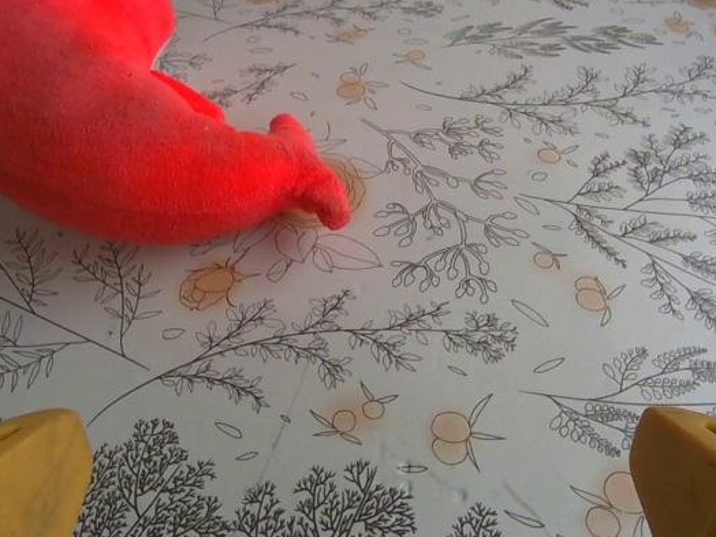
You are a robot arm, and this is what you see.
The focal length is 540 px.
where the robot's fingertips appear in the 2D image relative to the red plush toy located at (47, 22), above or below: Below.
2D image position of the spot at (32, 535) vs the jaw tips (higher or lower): Lower.
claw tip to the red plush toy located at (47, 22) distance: 6 in.
